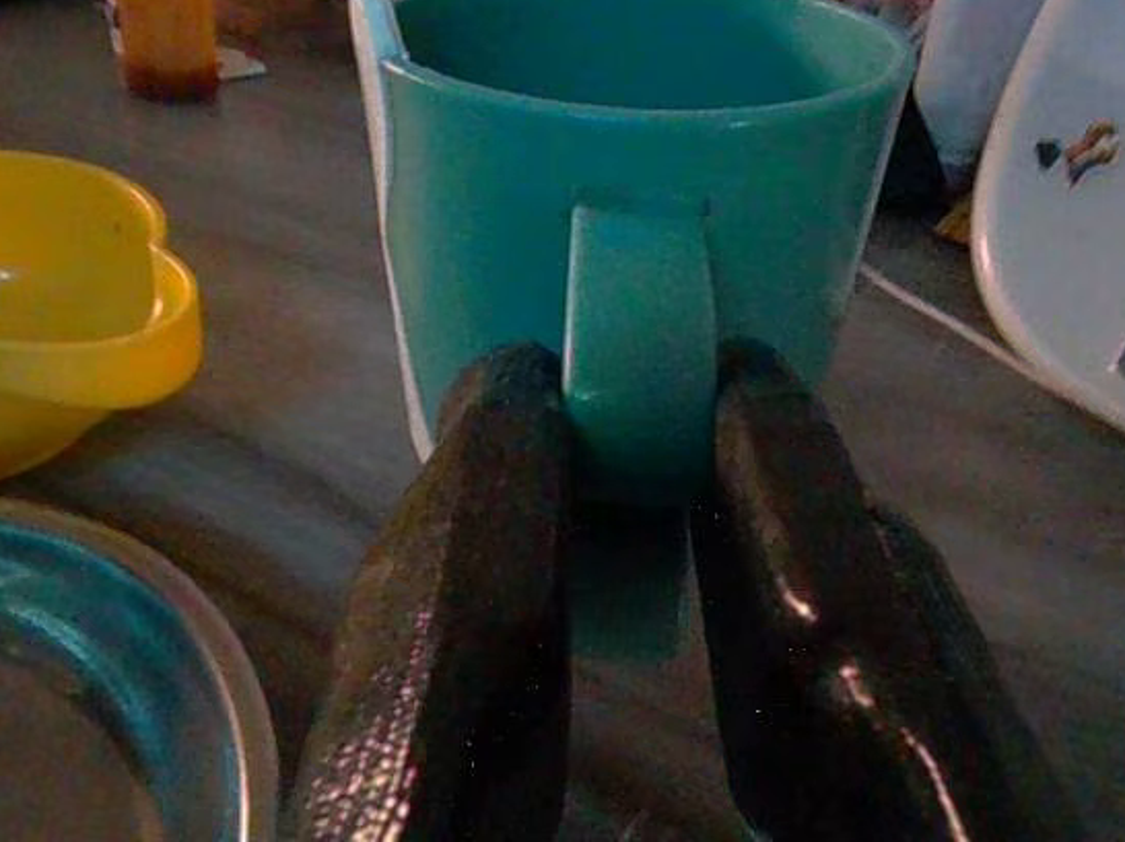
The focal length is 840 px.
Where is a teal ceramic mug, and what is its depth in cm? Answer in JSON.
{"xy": [629, 161], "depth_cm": 9.3}
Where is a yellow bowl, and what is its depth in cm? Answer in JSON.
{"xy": [66, 322], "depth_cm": 22.4}
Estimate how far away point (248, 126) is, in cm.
42.2
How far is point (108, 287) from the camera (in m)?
0.224
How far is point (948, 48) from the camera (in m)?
0.444
